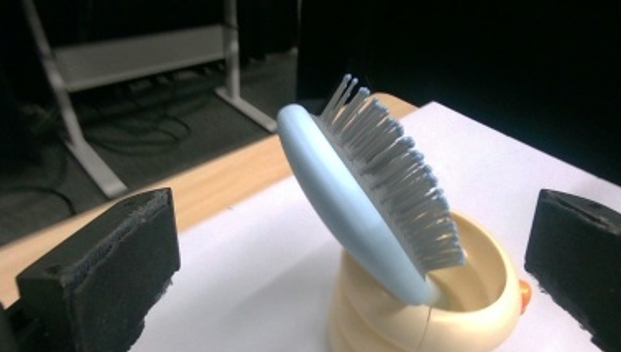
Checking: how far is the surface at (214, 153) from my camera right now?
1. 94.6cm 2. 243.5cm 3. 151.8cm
3
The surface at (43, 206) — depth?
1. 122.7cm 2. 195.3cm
1
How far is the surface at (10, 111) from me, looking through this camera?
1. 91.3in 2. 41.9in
2
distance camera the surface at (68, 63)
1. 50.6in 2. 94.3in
1
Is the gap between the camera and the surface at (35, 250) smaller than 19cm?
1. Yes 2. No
2
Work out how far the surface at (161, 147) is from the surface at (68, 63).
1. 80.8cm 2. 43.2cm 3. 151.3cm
2
